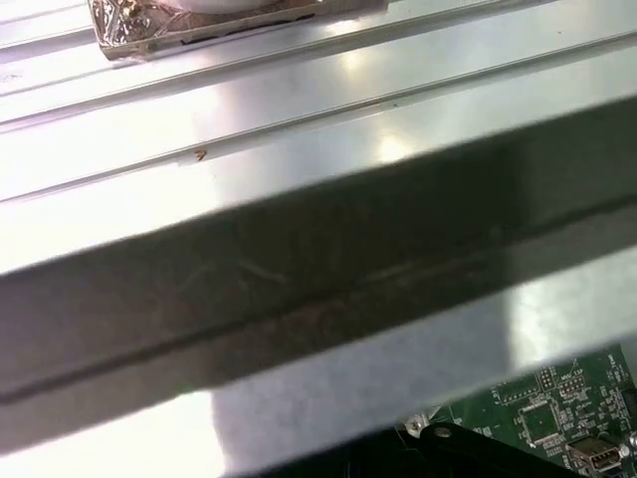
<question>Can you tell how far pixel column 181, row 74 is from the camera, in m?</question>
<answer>about 0.205 metres</answer>
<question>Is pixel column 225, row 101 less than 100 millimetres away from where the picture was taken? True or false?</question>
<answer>false</answer>
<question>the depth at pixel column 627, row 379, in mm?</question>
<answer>about 188 millimetres</answer>
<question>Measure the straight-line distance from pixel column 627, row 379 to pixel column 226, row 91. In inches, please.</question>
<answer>about 9.7 inches</answer>
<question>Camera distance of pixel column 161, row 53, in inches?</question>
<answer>about 8.1 inches</answer>
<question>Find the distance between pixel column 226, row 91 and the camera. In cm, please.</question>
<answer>about 20.7 centimetres</answer>
